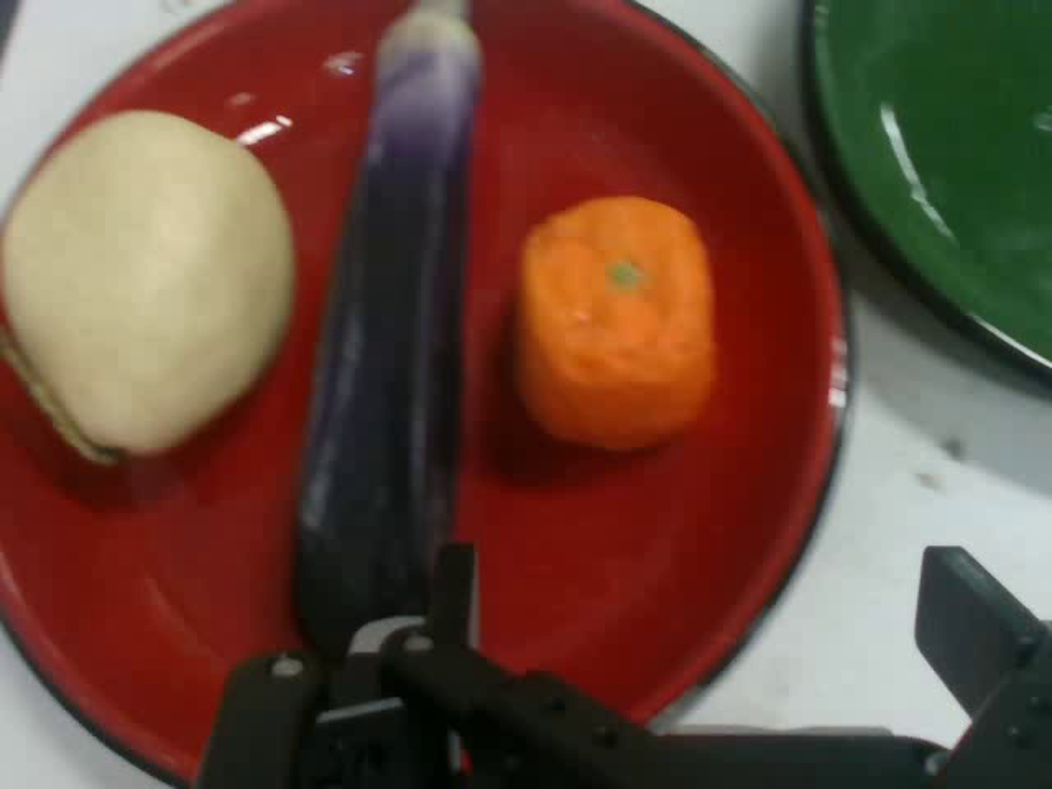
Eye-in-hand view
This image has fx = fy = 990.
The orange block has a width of 0.05 m.
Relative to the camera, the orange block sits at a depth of 0.24 m.
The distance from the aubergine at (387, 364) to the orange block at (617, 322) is 0.06 m.
